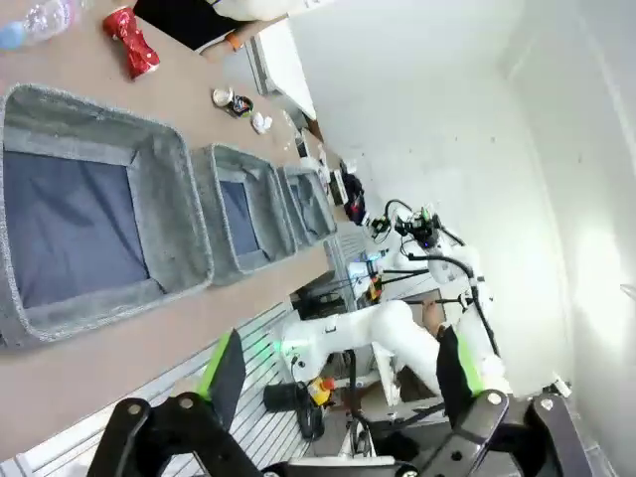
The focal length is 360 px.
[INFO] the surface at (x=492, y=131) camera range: 3.26 m
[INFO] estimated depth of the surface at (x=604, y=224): 2.16 m
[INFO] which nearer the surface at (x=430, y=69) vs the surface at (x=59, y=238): the surface at (x=59, y=238)
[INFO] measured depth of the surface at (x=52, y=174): 0.32 m
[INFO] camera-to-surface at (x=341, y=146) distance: 3.78 m
